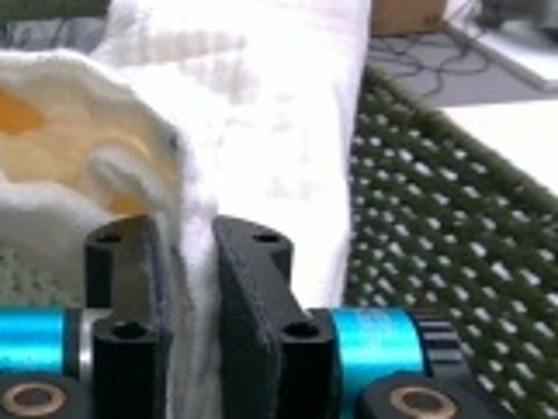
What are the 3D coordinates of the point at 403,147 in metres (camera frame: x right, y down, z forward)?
(0.049, -0.025, 0.332)

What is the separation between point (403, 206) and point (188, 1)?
0.148m

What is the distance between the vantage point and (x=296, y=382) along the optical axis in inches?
3.11

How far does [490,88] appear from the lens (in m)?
2.413

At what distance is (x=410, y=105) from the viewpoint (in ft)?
1.076

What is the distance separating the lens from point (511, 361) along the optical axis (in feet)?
0.925

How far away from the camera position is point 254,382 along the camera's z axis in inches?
3.33

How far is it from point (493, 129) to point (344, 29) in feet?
1.279

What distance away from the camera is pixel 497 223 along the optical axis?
11.31 inches

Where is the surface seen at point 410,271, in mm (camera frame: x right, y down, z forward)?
(53, 27, 335)

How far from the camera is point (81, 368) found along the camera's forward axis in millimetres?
79

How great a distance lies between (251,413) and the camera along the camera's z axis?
0.086 metres

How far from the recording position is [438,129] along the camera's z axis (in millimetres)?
312

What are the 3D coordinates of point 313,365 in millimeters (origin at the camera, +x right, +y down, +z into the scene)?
(3, 16, 79)
